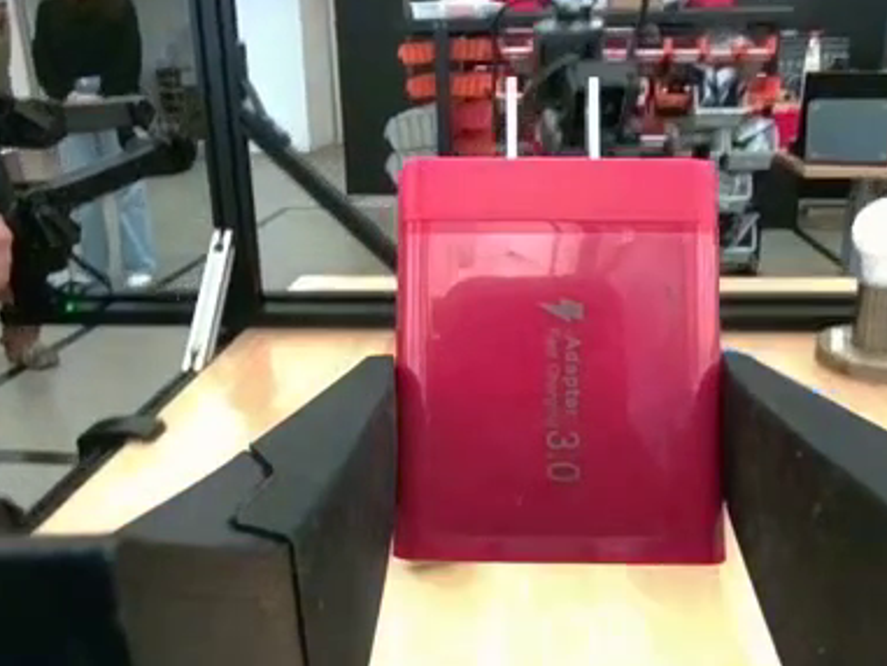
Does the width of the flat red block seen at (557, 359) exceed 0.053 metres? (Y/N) N
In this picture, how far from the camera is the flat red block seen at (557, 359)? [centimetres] 9.7 centimetres
